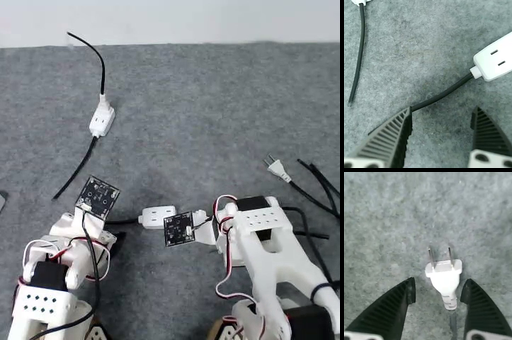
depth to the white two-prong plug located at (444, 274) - 12 centimetres
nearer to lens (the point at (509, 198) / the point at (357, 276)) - the point at (509, 198)
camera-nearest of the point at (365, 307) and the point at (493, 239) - the point at (493, 239)
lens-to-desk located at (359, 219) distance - 11 centimetres
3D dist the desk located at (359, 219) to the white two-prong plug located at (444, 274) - 7 centimetres
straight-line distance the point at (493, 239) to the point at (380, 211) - 8 centimetres
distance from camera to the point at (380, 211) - 11 centimetres
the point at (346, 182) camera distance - 10 centimetres
